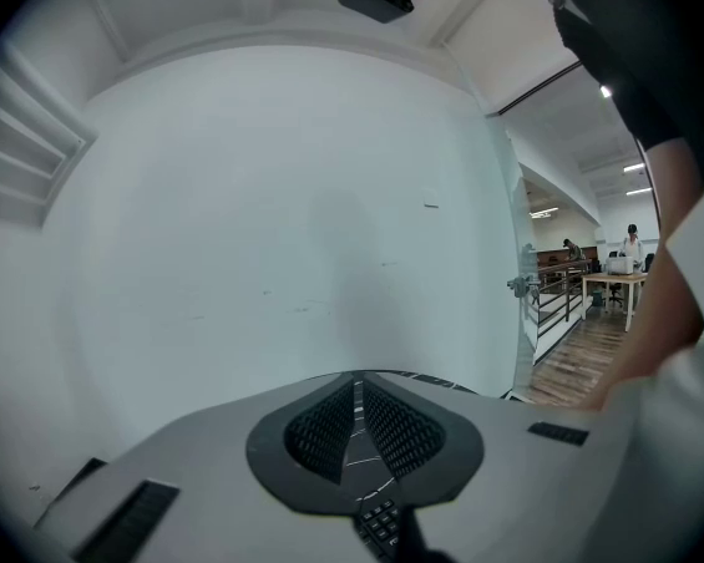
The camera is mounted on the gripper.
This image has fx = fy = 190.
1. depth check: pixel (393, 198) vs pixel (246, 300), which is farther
pixel (393, 198)
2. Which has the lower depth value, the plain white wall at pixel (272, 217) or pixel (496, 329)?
the plain white wall at pixel (272, 217)
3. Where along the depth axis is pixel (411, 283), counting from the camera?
81.3 cm
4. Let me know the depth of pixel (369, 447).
36.2 cm
